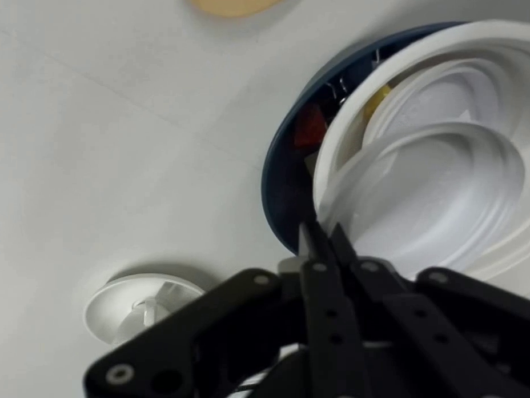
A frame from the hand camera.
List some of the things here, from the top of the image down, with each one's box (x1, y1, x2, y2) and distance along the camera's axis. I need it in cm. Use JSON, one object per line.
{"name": "dark blue bowl", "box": [261, 22, 461, 254], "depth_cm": 26.0}
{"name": "white round plastic lid", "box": [363, 59, 516, 146], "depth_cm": 23.1}
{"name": "yellow block", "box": [363, 85, 391, 124], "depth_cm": 22.0}
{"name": "white round plastic lid", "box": [318, 122, 524, 277], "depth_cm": 18.4}

